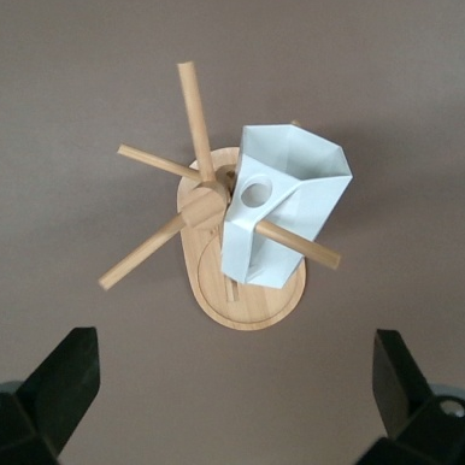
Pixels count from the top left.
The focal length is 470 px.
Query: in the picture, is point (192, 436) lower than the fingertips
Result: Yes
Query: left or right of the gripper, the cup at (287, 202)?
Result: Right
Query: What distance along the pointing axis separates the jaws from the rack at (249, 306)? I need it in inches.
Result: 15.0in
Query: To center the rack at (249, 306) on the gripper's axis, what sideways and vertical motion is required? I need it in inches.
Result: Left: 0.3in; down: 4.7in
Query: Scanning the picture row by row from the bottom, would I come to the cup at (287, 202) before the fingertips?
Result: No
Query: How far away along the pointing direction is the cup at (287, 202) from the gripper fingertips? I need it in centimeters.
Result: 14.3cm
